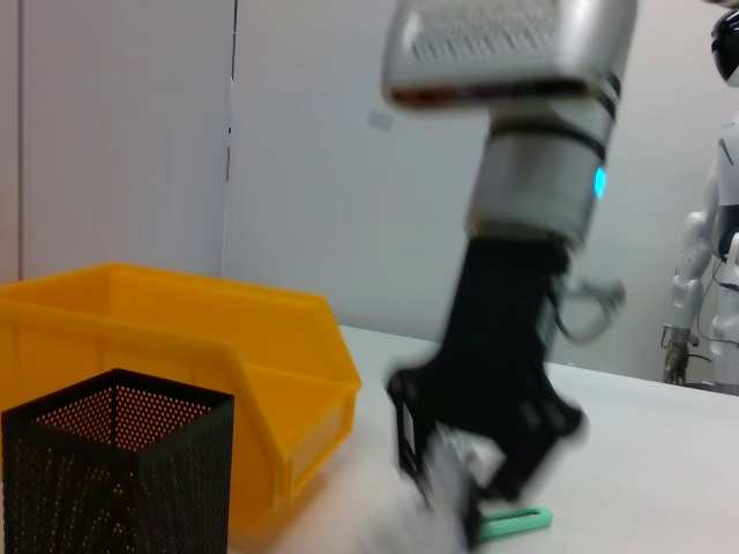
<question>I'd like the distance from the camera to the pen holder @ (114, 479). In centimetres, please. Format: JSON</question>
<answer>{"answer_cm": 27.4}</answer>
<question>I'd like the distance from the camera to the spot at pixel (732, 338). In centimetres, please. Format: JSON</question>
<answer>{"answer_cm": 164.5}</answer>
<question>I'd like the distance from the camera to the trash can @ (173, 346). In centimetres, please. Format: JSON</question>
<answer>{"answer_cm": 39.0}</answer>
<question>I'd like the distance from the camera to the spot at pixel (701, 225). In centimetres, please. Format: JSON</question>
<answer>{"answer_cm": 201.6}</answer>
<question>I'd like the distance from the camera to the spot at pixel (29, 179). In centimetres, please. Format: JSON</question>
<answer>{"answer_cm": 54.2}</answer>
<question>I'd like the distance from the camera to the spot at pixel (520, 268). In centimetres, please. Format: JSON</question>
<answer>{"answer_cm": 31.8}</answer>
